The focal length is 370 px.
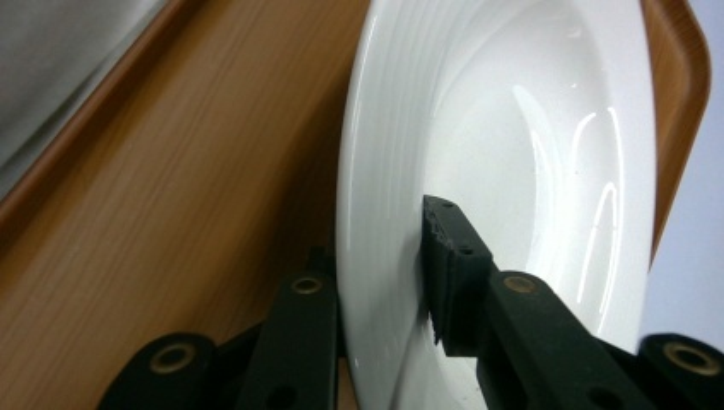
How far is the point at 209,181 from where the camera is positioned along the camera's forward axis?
115 mm

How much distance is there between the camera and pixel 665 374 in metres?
0.05

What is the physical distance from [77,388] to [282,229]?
72 mm

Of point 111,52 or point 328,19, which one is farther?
point 328,19

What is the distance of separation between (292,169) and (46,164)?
0.07 m

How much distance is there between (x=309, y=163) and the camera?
13.0cm

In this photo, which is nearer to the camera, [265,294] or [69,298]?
[69,298]

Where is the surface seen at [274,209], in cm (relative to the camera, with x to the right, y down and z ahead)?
(-2.9, 0.2, 12.5)

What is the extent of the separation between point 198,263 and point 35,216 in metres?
0.04

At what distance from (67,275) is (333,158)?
0.282 feet

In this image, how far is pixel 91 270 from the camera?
0.10 metres

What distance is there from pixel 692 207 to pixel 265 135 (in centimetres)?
32.3

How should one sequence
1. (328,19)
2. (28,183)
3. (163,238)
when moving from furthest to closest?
1. (328,19)
2. (163,238)
3. (28,183)

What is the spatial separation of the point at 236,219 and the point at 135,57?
2.09 inches

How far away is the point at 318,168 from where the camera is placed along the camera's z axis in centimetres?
13.2

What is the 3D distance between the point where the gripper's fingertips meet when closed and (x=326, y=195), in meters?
0.03

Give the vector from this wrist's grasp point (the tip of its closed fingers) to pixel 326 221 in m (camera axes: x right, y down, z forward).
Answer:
(-0.021, 0.000, 0.022)

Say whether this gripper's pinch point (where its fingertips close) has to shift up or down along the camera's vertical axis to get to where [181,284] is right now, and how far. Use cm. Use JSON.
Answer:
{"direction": "down", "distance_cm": 1.8}

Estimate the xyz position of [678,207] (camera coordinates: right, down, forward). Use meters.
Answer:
(0.232, 0.002, 0.269)

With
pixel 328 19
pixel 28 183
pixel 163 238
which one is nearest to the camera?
pixel 28 183

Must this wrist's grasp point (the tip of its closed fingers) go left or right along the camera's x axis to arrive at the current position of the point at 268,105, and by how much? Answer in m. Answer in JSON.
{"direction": "left", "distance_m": 0.039}

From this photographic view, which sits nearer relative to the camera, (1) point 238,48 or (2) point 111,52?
(2) point 111,52

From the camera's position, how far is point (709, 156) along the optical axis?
0.29m

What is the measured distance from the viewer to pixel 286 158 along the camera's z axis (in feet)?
0.41

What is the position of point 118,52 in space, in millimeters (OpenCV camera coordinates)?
(-63, -40, 96)

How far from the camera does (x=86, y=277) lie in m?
0.10

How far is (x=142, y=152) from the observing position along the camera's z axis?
10.7 cm
